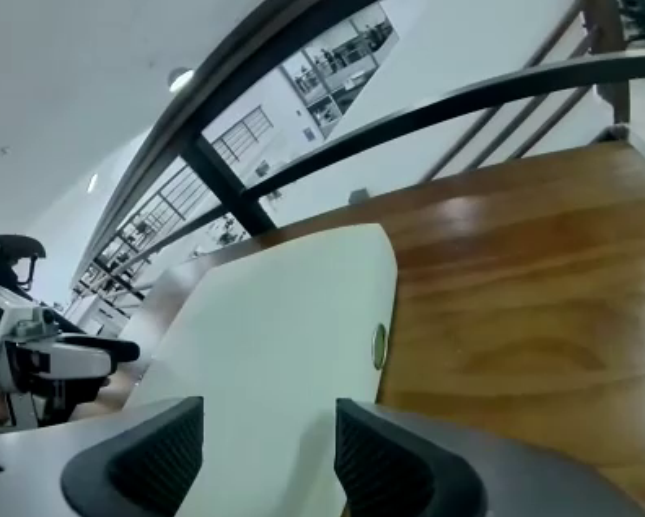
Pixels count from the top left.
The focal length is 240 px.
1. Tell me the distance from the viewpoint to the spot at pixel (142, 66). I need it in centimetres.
321
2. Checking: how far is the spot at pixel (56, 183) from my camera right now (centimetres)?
239
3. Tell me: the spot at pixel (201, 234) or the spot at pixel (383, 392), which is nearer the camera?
spot at pixel (383, 392)
